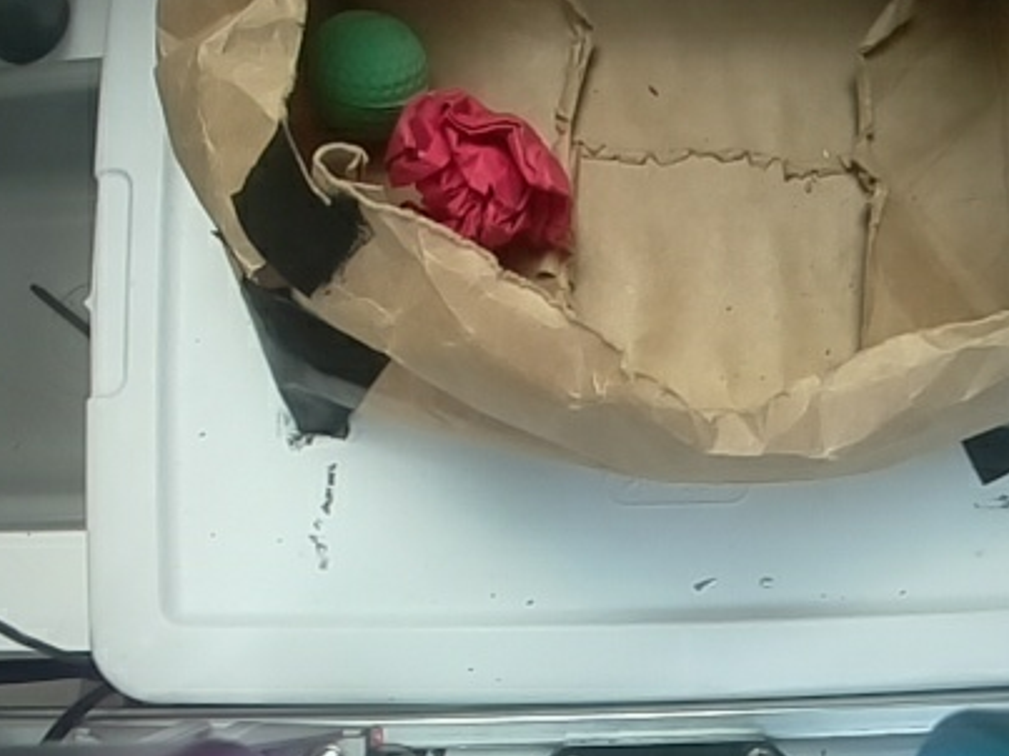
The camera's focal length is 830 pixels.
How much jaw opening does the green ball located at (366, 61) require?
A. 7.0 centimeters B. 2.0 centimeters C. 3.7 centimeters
C
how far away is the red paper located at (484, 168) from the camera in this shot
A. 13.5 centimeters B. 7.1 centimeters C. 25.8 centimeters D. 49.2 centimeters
C
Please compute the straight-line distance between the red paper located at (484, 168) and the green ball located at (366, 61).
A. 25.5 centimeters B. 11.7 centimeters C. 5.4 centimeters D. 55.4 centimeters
C
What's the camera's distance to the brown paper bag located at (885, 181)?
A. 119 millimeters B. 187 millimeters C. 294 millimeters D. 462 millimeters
C
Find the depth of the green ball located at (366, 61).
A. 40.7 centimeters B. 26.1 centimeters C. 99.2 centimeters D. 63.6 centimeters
B
